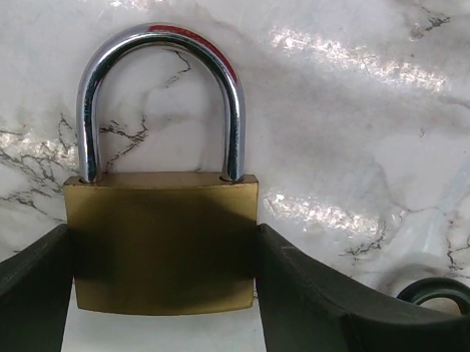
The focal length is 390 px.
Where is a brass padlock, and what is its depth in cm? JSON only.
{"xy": [166, 236], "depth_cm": 13.7}
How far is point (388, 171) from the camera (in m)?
0.15
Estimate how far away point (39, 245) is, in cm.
11.8
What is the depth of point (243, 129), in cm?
13.7
